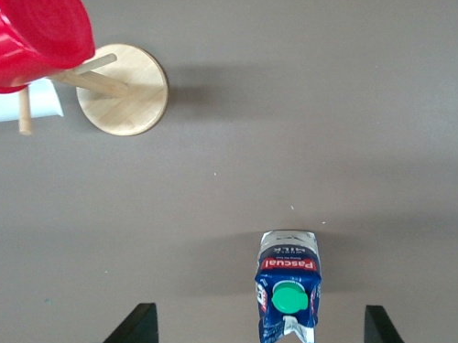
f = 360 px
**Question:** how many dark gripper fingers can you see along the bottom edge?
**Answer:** there are two dark gripper fingers along the bottom edge.

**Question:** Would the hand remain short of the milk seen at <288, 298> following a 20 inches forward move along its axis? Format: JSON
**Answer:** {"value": false}

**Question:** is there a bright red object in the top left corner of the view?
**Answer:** yes, there's a bright red object in the top left corner.

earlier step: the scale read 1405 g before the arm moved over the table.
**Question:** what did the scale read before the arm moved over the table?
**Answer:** the scale read 1405 g.

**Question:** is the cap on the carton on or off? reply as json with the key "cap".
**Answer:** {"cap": "on"}

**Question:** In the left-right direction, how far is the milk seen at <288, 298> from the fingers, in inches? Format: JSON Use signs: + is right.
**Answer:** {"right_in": 0.6}

